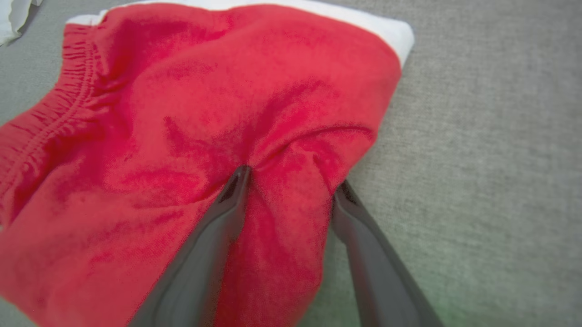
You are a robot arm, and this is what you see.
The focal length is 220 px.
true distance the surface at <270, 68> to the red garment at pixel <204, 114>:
3.3 cm
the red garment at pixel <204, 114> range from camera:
9.3 cm
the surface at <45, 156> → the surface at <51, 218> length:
3.2 cm
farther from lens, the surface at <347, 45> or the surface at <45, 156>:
the surface at <45, 156>
